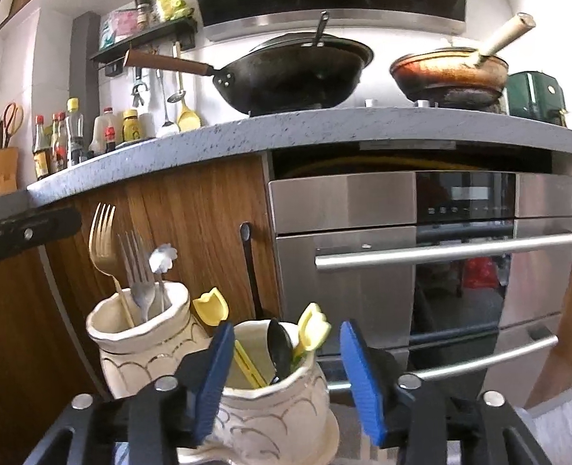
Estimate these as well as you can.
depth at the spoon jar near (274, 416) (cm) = 14.7
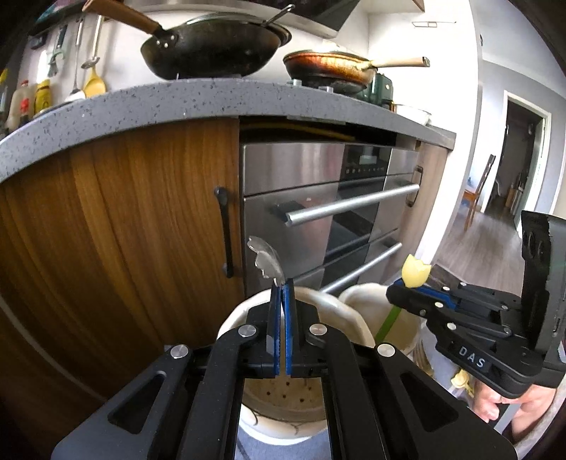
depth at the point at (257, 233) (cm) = 35.3
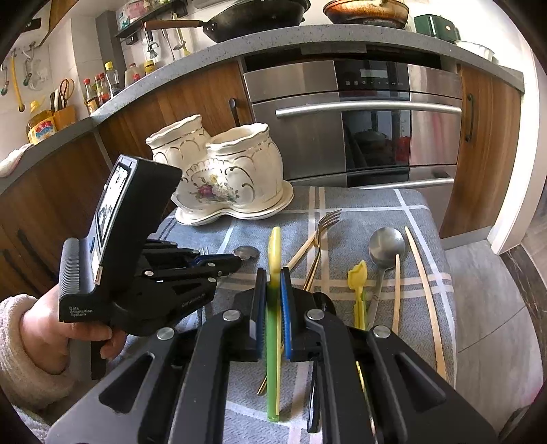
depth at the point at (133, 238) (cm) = 9.8
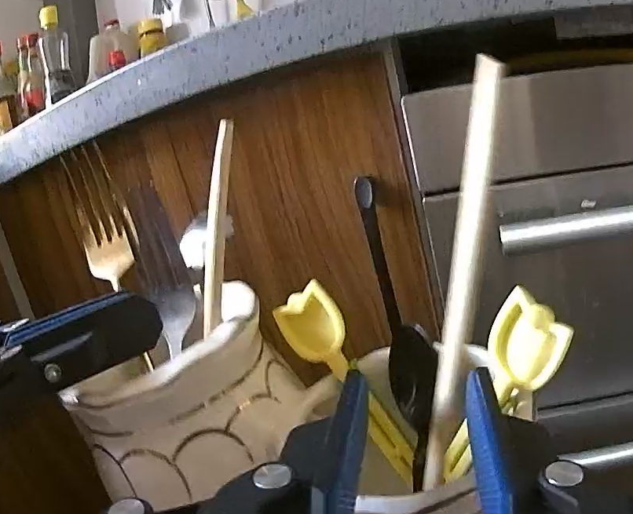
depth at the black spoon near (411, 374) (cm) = 15.8
